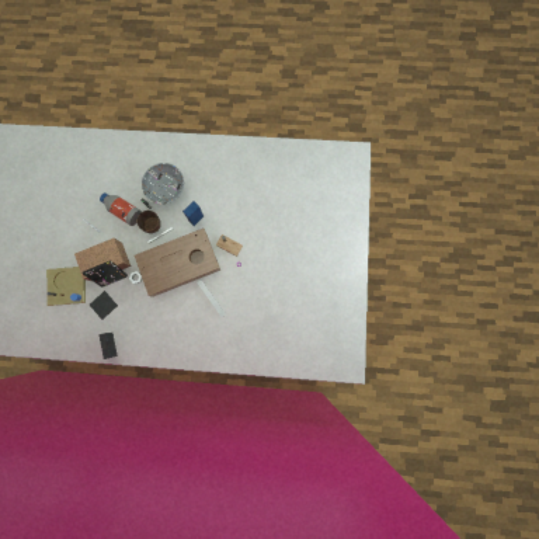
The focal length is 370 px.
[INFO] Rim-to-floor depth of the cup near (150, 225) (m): 0.047 metres
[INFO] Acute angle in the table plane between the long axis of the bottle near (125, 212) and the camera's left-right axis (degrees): 32°
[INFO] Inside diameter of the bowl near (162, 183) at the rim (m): 0.119 metres
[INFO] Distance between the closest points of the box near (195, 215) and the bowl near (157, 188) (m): 0.063 metres
